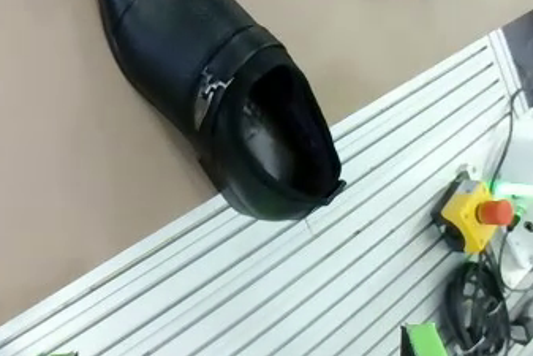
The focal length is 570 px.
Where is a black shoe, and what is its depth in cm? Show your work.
Location: (192, 51)
Endpoints: (158, 108), (258, 26)
Size in pixels = sqrt((258 - 158)^2 + (108 - 26)^2) = 129 px
Physical size ≈ 9.6 cm
Distance = focal length * physical size / size in pixels = 570 * 9.6 / 129 = 42.4 cm
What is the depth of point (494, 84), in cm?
88.5
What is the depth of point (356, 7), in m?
0.552
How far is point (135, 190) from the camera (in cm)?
43.3
